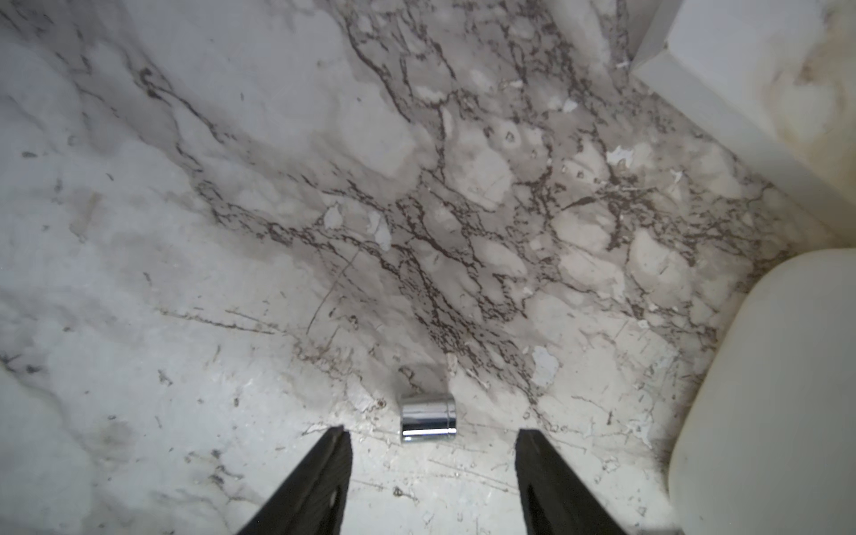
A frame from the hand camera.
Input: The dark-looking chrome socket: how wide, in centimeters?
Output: 2.0 cm
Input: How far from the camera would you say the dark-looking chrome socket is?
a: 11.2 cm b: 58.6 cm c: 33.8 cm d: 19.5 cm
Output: a: 11.2 cm
